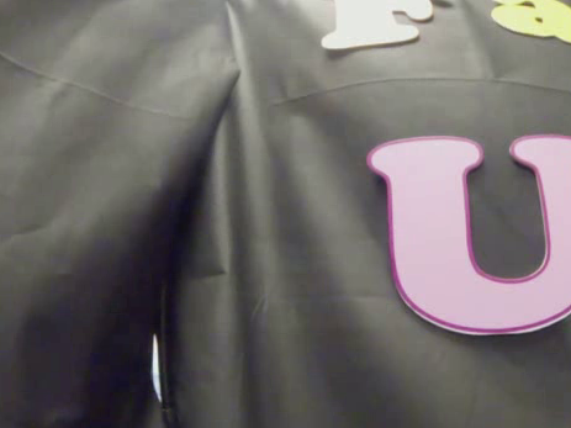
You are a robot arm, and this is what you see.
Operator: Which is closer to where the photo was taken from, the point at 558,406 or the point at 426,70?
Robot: The point at 558,406, it seems.
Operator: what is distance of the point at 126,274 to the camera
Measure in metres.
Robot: Roughly 0.441 m from the viewpoint.
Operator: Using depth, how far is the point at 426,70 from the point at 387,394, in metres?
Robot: Around 0.589 m, point to point.
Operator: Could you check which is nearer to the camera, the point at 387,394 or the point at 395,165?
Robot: That's the point at 387,394.
